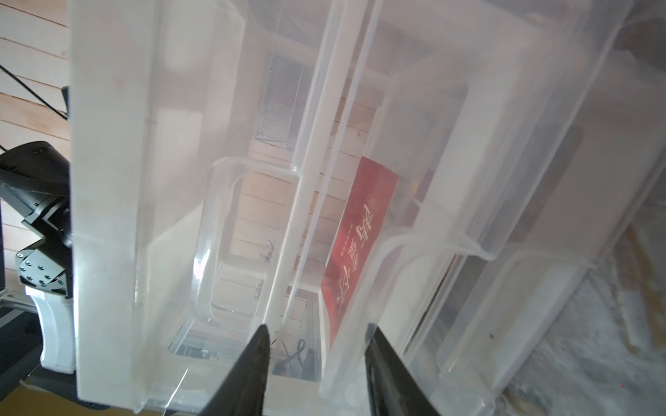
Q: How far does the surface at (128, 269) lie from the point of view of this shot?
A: 10.5 cm
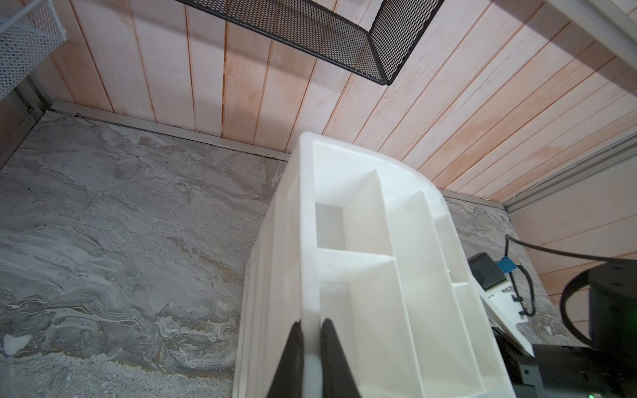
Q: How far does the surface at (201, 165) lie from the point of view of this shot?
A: 39.5 cm
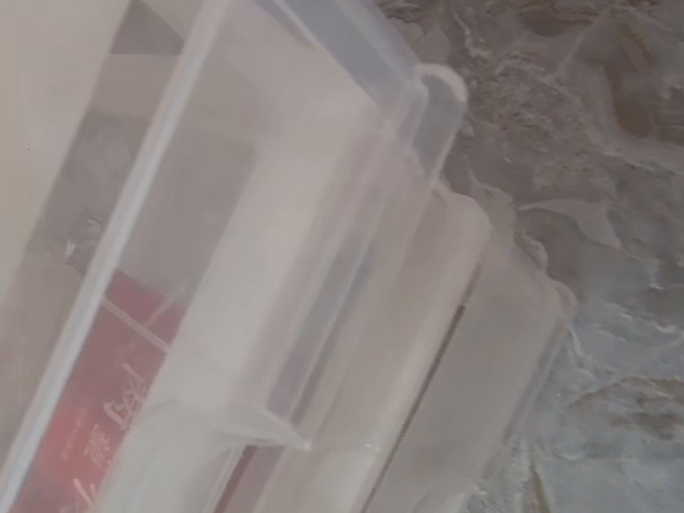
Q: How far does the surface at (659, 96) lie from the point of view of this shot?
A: 26.3 cm
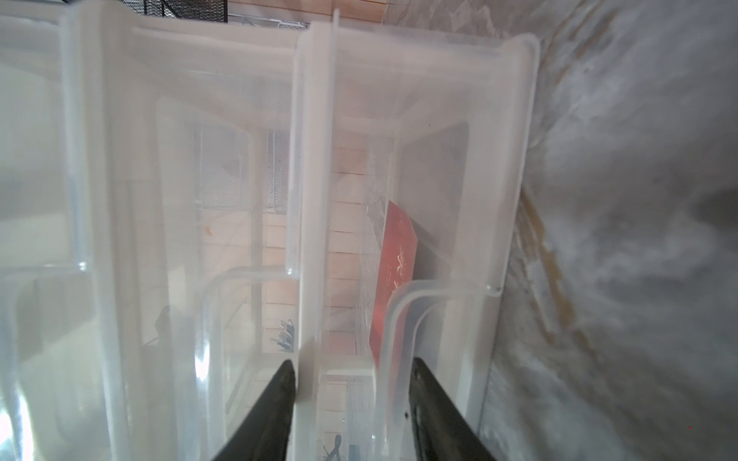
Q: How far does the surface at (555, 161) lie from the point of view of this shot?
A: 7.2 cm
